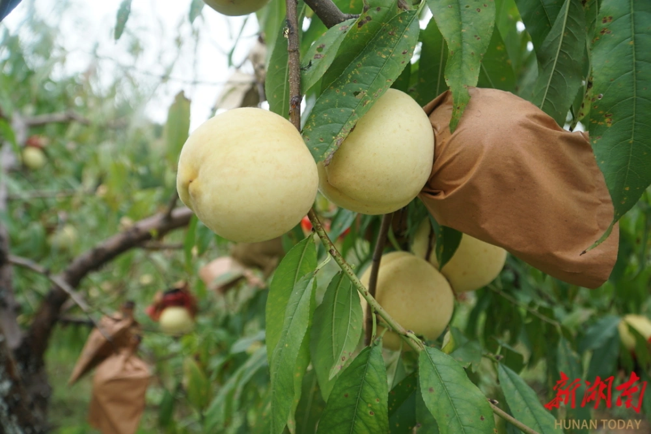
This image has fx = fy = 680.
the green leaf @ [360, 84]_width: 3.3 cm
